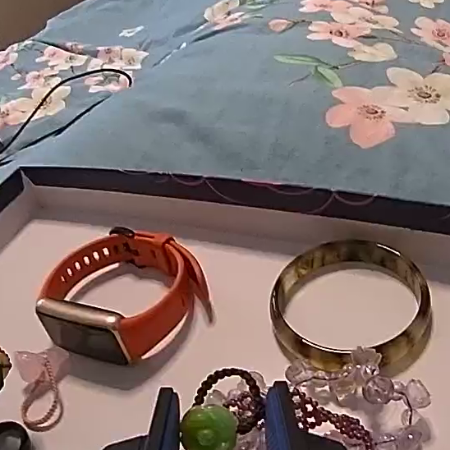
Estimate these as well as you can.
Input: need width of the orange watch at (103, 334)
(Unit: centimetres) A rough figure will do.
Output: 7cm
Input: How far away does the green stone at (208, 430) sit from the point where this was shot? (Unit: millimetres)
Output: 121mm
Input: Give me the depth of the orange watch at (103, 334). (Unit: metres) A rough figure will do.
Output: 0.19m
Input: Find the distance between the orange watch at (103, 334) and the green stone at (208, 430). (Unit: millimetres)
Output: 79mm
